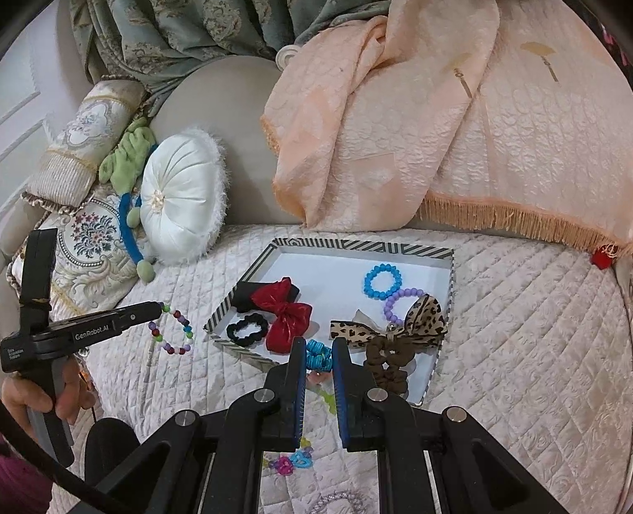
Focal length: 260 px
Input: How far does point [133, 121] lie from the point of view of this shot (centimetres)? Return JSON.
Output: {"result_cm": 72.3}
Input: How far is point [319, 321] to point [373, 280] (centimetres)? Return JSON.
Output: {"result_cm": 10.4}
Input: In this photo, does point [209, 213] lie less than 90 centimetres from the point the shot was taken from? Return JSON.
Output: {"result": true}
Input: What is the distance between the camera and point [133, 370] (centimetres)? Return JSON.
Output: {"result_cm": 38.0}
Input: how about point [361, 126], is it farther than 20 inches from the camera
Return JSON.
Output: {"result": false}
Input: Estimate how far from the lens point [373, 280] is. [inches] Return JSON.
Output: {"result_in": 15.1}
